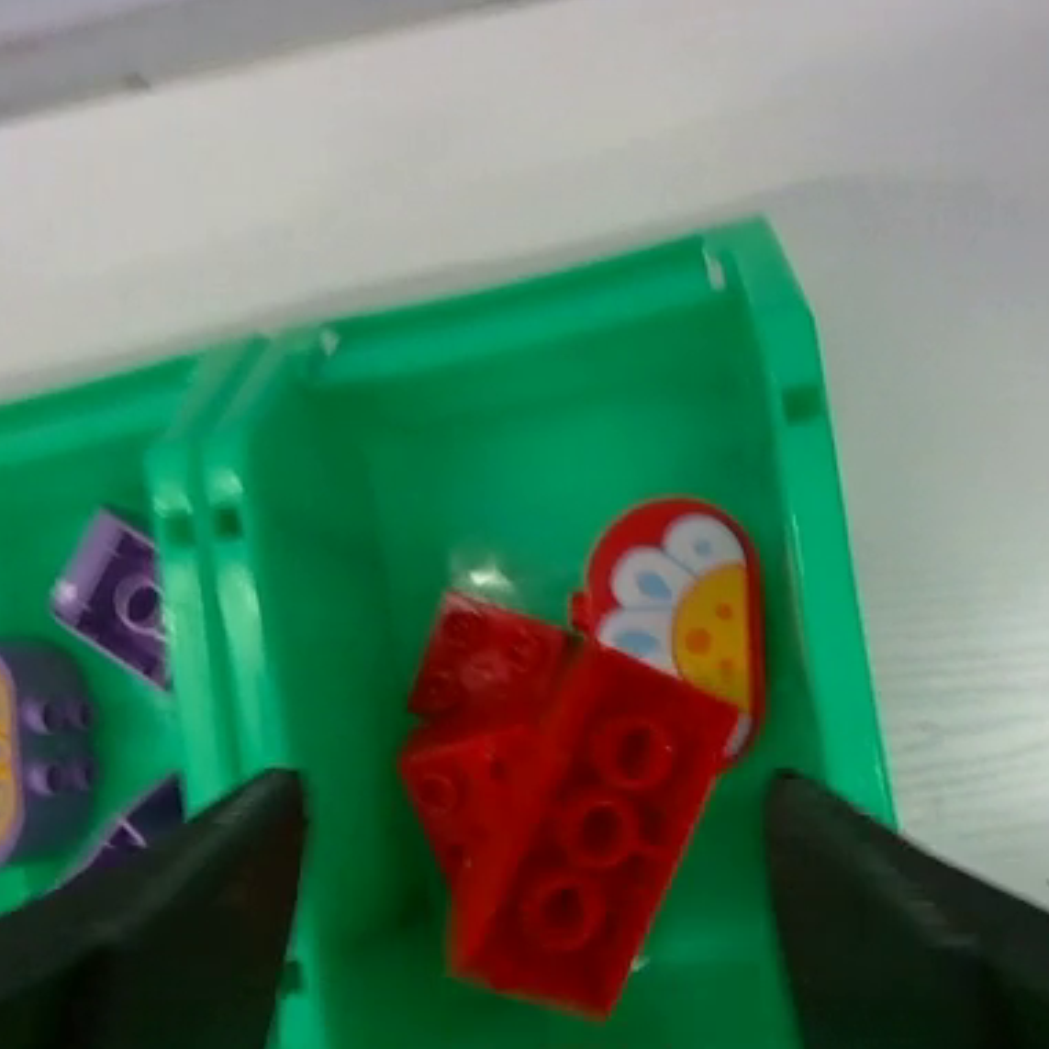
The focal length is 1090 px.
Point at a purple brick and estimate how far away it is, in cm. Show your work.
Pixel: (23, 708)
Edges: (15, 639), (28, 858)
Size in pixels = √((28 - 15)² + (858 - 639)²) = 219 px
True size ≈ 5.6 cm
Distance = focal length × true size / size in pixels = 1090 × 5.6 / 219 = 27.9 cm
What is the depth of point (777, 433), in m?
0.193
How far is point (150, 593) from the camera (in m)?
0.274
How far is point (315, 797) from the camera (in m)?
0.216
